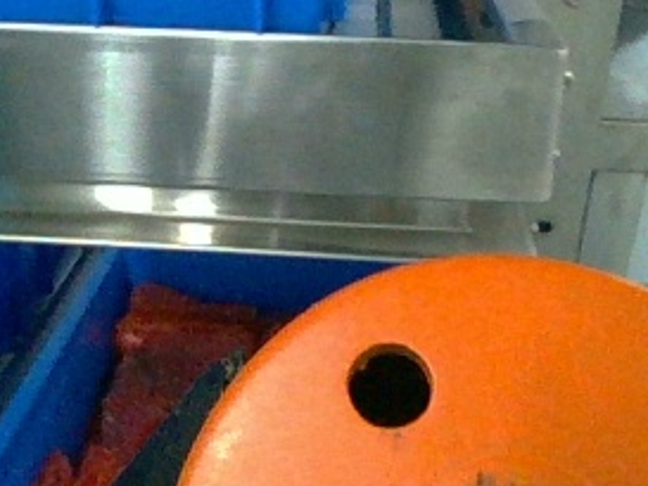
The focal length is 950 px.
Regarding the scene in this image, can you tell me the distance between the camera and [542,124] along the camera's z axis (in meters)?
0.389

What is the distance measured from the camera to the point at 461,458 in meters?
0.067

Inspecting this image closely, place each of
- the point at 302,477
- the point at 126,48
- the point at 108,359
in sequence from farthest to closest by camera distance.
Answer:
the point at 108,359 → the point at 126,48 → the point at 302,477

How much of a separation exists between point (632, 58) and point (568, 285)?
2.275 ft

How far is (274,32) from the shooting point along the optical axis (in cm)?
38.1

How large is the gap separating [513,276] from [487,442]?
0.012 meters

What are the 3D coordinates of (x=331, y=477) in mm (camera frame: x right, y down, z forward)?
(1, 16, 67)

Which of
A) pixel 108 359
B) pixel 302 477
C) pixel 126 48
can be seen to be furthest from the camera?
pixel 108 359

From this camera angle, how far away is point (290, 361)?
6.9 centimetres

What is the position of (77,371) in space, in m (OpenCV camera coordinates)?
(-0.233, 0.120, 0.918)

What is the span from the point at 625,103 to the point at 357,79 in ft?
1.076

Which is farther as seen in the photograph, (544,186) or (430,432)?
(544,186)

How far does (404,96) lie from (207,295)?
0.717 metres

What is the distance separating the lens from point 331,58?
37.4 centimetres

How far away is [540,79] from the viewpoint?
14.94 inches

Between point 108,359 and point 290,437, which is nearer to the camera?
point 290,437

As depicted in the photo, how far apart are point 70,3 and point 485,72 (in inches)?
6.68

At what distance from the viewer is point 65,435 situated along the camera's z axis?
0.884 m

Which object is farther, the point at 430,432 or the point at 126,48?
the point at 126,48

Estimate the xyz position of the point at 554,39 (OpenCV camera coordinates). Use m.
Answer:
(0.095, -0.084, 0.386)

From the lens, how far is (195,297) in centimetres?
107.1

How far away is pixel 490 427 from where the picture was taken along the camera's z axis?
0.220 feet

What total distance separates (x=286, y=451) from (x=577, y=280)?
0.97 inches
